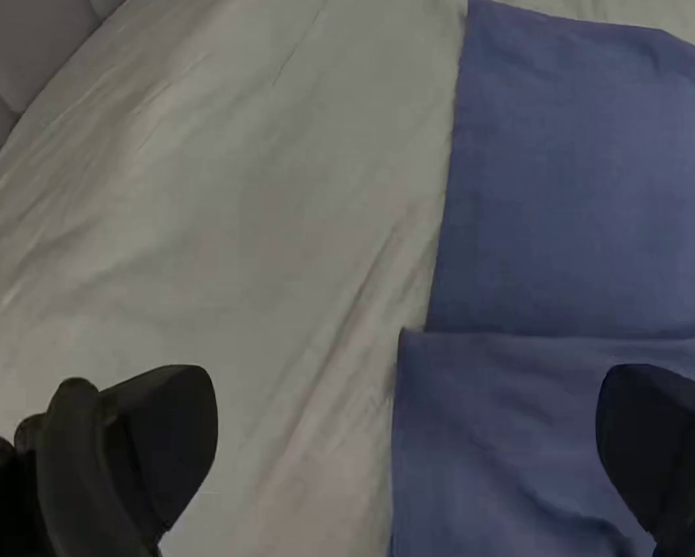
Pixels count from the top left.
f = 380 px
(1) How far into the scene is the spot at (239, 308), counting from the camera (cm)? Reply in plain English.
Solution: The spot at (239, 308) is at a depth of 18.4cm.
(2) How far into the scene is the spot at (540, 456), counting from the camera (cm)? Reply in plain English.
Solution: The spot at (540, 456) is at a depth of 14.0cm.
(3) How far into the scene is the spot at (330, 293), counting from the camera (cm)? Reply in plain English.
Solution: The spot at (330, 293) is at a depth of 18.0cm.
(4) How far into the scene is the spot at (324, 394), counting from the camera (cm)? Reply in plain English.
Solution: The spot at (324, 394) is at a depth of 16.5cm.
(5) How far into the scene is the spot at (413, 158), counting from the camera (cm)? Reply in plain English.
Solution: The spot at (413, 158) is at a depth of 19.9cm.
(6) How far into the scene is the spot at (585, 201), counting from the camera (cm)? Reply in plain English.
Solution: The spot at (585, 201) is at a depth of 17.4cm.
